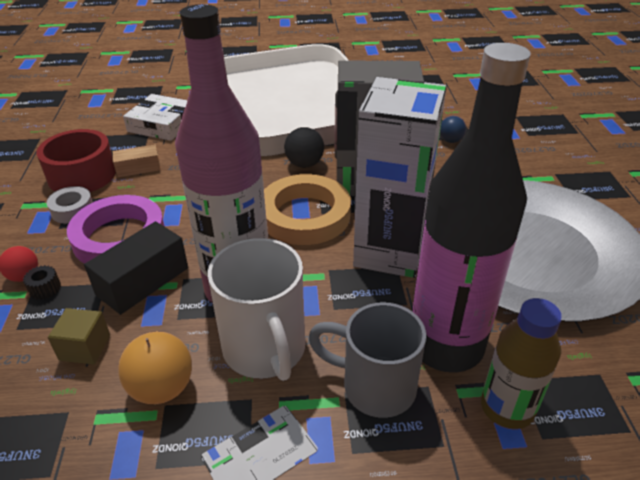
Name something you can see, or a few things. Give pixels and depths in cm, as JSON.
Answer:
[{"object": "bottle", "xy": [523, 365], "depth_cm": 45.3}]

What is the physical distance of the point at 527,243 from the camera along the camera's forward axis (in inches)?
27.13

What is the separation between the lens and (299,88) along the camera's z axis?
1006 millimetres

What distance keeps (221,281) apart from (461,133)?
0.47m

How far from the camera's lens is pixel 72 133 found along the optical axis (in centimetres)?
81.0

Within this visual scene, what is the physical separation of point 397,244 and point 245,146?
0.21 m

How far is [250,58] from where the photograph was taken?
1.05m

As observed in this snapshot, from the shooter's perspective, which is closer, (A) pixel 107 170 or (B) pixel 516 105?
(B) pixel 516 105

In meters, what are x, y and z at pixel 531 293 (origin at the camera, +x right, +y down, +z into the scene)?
(0.228, 0.058, 0.623)

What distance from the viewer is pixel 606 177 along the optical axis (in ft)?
2.62

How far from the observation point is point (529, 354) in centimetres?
44.9

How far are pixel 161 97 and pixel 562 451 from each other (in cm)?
75.7

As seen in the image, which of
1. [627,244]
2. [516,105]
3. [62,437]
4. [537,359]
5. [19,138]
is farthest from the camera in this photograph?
[19,138]

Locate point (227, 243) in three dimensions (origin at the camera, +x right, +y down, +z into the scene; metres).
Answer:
(-0.089, 0.003, 0.558)

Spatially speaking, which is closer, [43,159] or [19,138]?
[43,159]

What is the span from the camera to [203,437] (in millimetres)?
504

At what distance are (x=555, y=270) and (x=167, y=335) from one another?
0.43m

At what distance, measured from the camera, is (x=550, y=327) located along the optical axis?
17.08 inches
